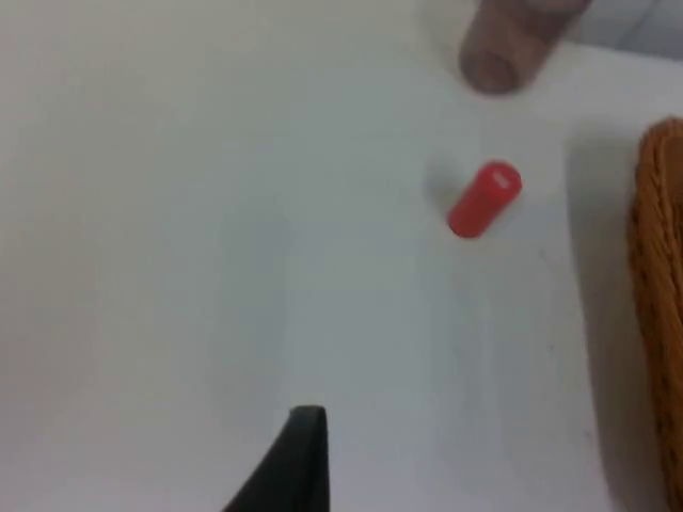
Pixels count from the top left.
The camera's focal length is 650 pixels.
Input: I'd like the distance from the camera to the surface at x=591, y=266. Answer in cm. Leave out the unit.
Output: 47.8
Input: the depth at the surface at x=197, y=131? Answer in cm. Leave out the unit.
Output: 46.6
Input: closest to cam between the surface at x=585, y=70 and the surface at x=233, y=246?
Output: surface at x=233, y=246
Input: For this image, is the surface at x=89, y=191 less than 90 centimetres away from the camera? True or false?
Output: true
Input: Give me the range from the camera to the surface at x=597, y=278. Answer in cm. Leave out the unit.
Output: 47.4
Input: distance camera the surface at x=380, y=229
Answer in cm. Leave out the unit.
Output: 45.8
Input: What is the true 3D distance from the surface at x=197, y=131 to the surface at x=585, y=70? Answer in cm. Leave out the unit.
Output: 33.5
